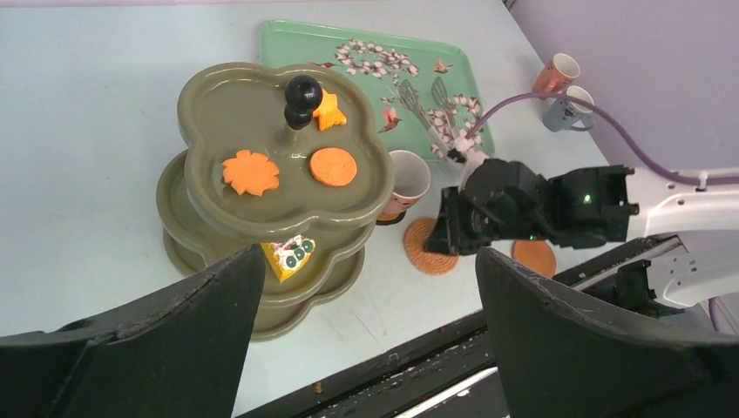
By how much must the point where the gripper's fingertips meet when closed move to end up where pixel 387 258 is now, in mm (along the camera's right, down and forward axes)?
(27, 60, 453)

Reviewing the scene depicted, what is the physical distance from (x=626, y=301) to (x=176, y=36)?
2.856 ft

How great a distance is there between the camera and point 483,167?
0.435 metres

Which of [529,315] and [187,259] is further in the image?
[187,259]

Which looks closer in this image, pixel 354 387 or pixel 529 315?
pixel 529 315

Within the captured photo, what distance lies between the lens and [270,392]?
0.480 meters

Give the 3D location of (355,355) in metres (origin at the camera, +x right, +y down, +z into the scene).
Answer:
(-0.023, 0.206, 0.528)

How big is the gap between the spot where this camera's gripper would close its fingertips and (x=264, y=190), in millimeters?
180

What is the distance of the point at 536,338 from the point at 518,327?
1.1 cm

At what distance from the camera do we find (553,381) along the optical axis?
0.088 metres

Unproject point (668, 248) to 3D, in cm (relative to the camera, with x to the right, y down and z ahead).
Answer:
(62.8, 8.2, 78.5)

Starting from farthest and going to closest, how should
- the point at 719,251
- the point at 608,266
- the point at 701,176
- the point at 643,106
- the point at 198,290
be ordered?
the point at 643,106 > the point at 608,266 > the point at 719,251 > the point at 701,176 > the point at 198,290

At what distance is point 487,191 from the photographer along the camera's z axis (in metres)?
0.416

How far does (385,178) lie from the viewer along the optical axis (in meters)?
0.352

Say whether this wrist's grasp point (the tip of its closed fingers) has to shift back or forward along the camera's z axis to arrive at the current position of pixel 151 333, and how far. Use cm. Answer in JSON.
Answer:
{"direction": "back", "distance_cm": 7.7}

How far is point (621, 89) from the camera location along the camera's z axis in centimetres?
83.2

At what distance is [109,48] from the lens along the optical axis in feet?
2.011

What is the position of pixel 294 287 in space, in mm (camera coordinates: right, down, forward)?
(-83, 83, 397)

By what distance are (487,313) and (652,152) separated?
2.939 feet

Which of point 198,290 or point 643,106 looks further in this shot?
point 643,106

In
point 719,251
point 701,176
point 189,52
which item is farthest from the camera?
point 189,52

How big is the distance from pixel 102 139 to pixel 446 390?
2.053 feet

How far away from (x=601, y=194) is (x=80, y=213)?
64.5 centimetres

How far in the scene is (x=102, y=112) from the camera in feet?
1.857

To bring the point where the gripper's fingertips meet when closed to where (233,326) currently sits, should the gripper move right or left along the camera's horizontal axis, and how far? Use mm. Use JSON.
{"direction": "left", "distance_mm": 41}

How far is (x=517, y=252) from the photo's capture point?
0.675 meters

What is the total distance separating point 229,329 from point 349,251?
32.3 cm
